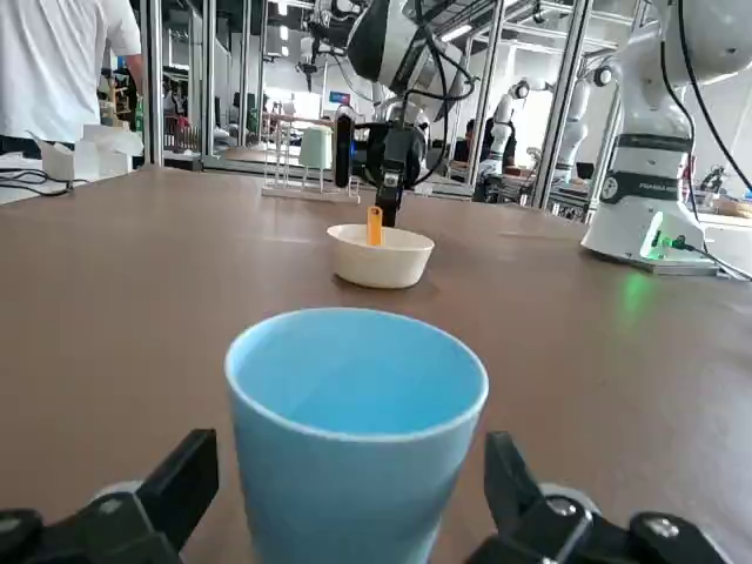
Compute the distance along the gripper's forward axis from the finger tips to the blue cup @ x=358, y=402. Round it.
about 2 centimeters

